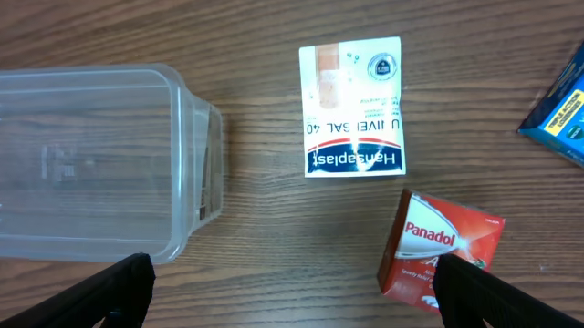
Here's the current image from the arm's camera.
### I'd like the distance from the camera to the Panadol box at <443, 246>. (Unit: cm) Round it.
23 cm

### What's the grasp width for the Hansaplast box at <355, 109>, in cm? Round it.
7 cm

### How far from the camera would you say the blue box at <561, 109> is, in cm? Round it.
21 cm

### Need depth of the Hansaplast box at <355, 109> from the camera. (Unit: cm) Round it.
23 cm

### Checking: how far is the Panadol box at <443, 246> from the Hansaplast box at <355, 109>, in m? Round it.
0.13 m

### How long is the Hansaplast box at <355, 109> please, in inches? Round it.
4 in

